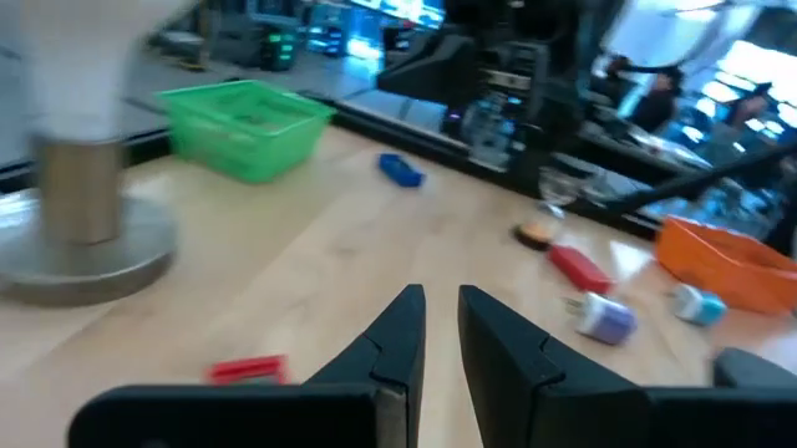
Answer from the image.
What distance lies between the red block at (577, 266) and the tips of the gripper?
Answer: 32.8 cm.
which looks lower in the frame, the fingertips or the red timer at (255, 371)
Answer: In the frame, the red timer at (255, 371) appears lower than the fingertips.
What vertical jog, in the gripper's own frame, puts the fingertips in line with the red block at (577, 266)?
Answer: Go 11.4 cm down.
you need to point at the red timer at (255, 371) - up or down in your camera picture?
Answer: Down, in the camera frame.
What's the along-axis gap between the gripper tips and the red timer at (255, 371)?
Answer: The red timer at (255, 371): 5.9 cm.
